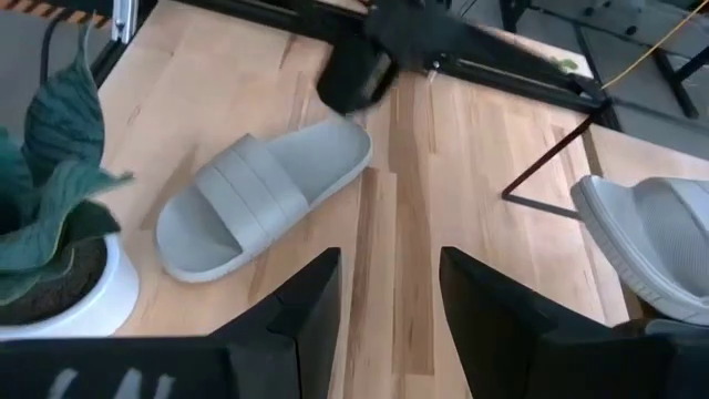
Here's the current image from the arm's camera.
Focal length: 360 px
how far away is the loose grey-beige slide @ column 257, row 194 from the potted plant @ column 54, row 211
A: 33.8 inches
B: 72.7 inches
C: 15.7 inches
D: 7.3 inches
D
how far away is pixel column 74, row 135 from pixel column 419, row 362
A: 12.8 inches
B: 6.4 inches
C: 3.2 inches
A
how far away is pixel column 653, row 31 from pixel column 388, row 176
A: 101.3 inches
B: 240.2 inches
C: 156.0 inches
C
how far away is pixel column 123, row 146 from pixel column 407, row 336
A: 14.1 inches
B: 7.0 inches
A
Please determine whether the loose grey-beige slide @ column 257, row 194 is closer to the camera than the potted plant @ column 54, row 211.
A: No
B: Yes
A
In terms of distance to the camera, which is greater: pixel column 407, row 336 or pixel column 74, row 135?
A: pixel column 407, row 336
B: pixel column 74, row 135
A
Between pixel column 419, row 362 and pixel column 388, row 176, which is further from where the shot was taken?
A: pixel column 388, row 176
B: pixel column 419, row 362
A
